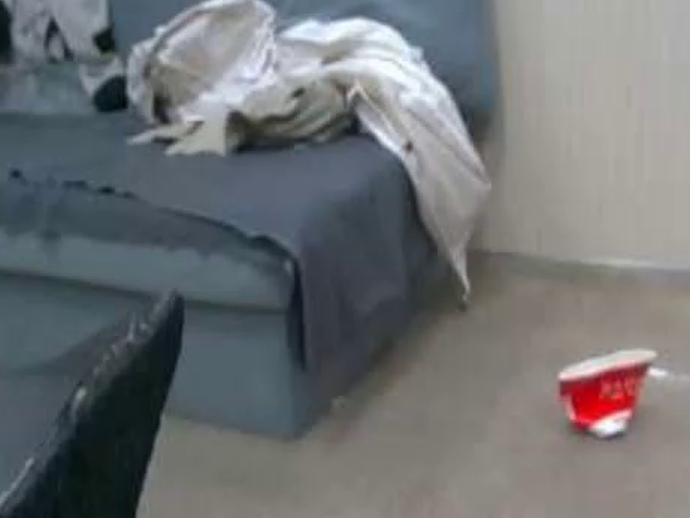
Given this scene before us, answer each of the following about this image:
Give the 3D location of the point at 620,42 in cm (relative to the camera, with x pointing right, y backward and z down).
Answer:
(57.1, -149.6, -33.4)

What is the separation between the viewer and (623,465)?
99.6 centimetres

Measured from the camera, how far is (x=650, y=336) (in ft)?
4.274

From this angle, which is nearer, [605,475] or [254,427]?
[605,475]

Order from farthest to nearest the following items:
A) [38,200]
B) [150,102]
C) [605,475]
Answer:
[150,102], [38,200], [605,475]

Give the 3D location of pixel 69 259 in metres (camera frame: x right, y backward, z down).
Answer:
(-0.453, -1.251, 0.003)

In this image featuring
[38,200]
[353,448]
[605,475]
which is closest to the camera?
[605,475]

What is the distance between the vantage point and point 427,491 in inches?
39.41

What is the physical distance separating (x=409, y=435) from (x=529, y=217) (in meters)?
0.687

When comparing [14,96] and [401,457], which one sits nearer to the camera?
[401,457]

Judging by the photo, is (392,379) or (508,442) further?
(392,379)

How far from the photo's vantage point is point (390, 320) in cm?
135.4

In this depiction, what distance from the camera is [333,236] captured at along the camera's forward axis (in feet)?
3.621

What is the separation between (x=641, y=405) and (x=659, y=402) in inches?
1.19

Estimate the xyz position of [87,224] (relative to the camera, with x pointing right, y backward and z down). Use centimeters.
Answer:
(-41.0, -121.3, -3.8)

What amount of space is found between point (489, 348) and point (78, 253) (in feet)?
2.355

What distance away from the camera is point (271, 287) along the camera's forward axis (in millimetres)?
1051

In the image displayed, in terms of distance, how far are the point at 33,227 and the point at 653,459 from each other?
102.9 centimetres

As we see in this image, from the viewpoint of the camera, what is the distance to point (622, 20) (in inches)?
58.56

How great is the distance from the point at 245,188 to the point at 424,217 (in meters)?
0.355

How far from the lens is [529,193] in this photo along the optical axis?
164.9 cm

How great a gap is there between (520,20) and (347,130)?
45.8 cm

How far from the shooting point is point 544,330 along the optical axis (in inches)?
53.57
